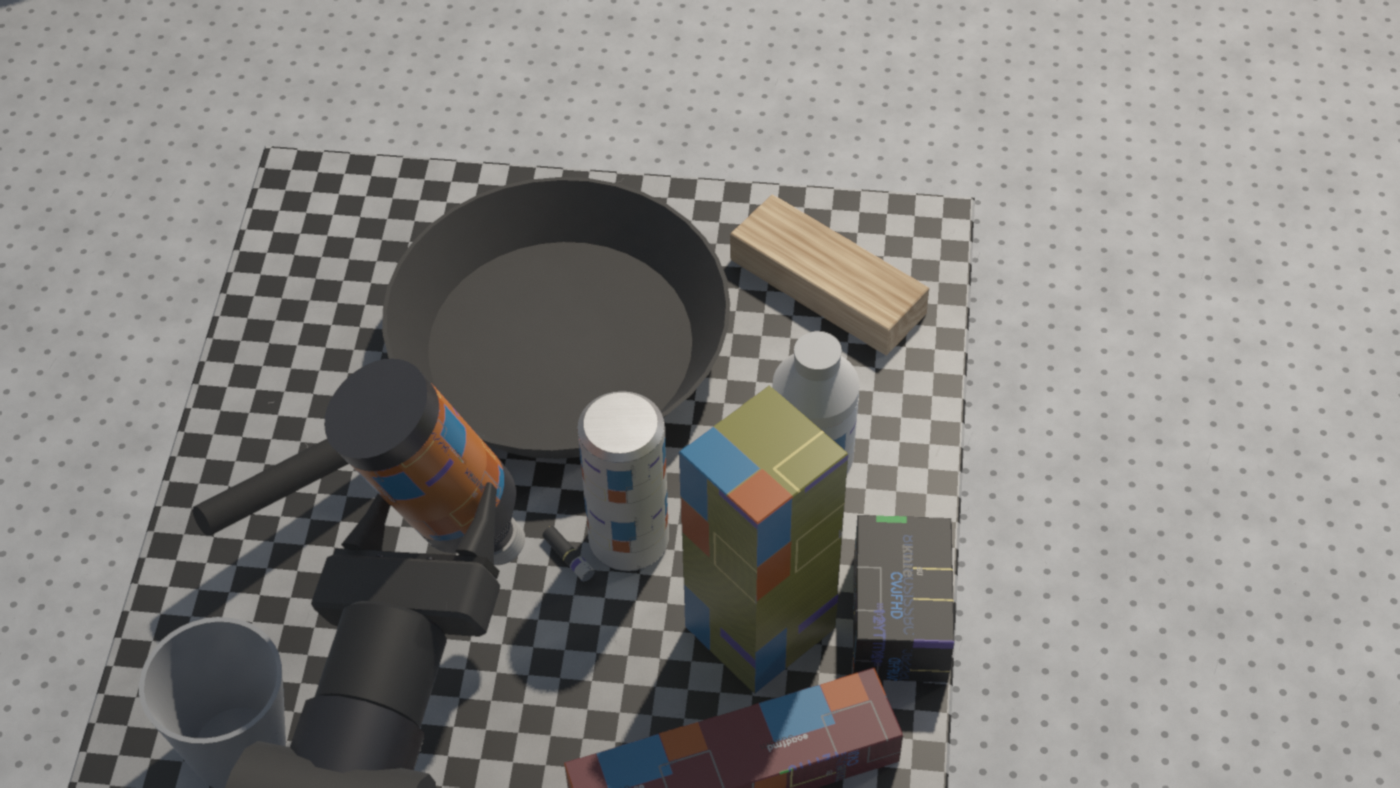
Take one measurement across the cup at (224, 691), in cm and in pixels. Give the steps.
Real span: about 8.6 cm
Edge pixels: (162, 734), (279, 654)
Span in the image = sqrt((279 - 162)^2 + (734 - 654)^2) = 142 px
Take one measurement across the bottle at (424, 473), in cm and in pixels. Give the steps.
Real span: about 6.3 cm
Edge pixels: (392, 506), (470, 428)
Span in the image = sqrt((470 - 392)^2 + (506 - 428)^2) = 110 px
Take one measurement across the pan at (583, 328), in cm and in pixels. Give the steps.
Real span: about 22.1 cm
Edge pixels: (450, 210), (673, 408)
Span in the image = sqrt((673 - 450)^2 + (408 - 210)^2) = 298 px
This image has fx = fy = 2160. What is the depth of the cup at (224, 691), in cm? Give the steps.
Depth = focal length * real span / span in the image = 2160 * 8.6 / 142 = 130.8 cm
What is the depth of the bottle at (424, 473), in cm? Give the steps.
Depth = focal length * real span / span in the image = 2160 * 6.3 / 110 = 123.7 cm
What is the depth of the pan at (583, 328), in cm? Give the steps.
Depth = focal length * real span / span in the image = 2160 * 22.1 / 298 = 160.2 cm
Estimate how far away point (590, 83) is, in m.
2.572
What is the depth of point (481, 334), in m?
1.530
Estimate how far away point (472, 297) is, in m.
1.550
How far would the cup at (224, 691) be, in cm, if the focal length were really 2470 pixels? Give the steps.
Depth = focal length * real span / span in the image = 2470 * 8.6 / 142 = 149.6 cm
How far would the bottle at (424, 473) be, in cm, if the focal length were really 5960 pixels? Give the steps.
Depth = focal length * real span / span in the image = 5960 * 6.3 / 110 = 341.3 cm
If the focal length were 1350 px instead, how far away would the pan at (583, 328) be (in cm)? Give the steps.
Depth = focal length * real span / span in the image = 1350 * 22.1 / 298 = 100.1 cm
